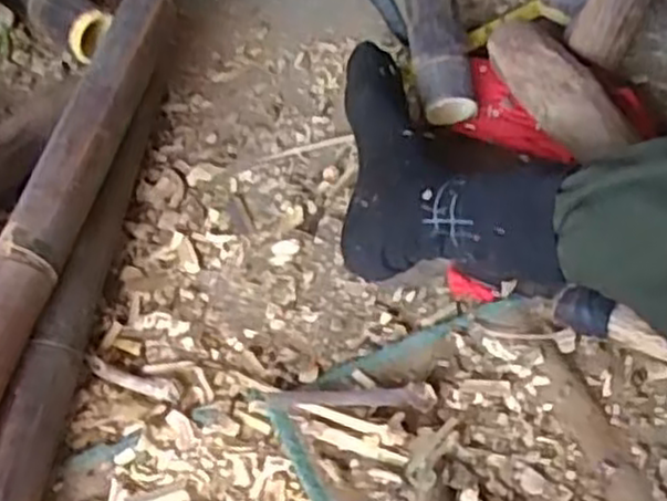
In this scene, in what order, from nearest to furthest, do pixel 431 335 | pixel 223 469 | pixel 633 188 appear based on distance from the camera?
pixel 633 188 → pixel 223 469 → pixel 431 335

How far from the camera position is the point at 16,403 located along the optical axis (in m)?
0.646

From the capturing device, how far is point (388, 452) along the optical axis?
25.26 inches

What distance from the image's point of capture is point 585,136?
76.2cm

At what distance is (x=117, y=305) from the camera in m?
0.770

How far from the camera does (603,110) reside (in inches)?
29.42

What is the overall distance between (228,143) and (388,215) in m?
0.250

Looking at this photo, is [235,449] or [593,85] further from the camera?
[593,85]

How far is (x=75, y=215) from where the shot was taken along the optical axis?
28.88 inches

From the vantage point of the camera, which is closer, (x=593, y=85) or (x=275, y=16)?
(x=593, y=85)

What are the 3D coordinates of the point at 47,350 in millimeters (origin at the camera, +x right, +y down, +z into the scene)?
(-228, 80, 676)

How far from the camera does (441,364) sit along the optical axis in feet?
2.310

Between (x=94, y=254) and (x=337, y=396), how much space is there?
0.263 m

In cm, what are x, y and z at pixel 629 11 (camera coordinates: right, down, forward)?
(28.9, -23.2, 82.0)

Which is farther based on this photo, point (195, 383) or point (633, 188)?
point (195, 383)

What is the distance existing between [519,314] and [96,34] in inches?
20.67

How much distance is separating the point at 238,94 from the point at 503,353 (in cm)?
43.7

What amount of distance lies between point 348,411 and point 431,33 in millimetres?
409

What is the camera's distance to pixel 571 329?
2.300 feet

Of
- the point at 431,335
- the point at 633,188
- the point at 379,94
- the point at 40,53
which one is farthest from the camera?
the point at 40,53

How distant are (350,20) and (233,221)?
1.071ft

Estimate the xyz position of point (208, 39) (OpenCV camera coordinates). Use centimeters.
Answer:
(-14.6, -24.7, 100.7)

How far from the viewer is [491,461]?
2.101 feet
